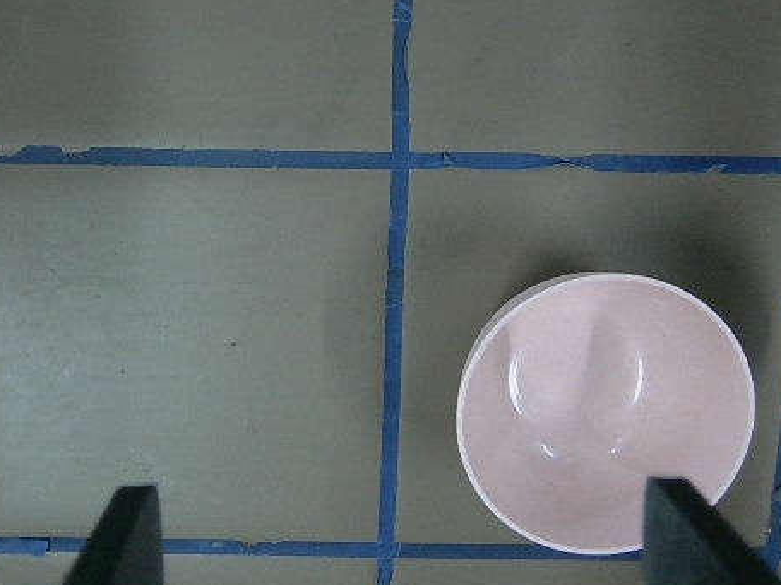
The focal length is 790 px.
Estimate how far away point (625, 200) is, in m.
0.447
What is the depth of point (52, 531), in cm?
47.9
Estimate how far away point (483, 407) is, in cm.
44.4
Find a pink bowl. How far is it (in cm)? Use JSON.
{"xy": [605, 380], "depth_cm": 46.0}
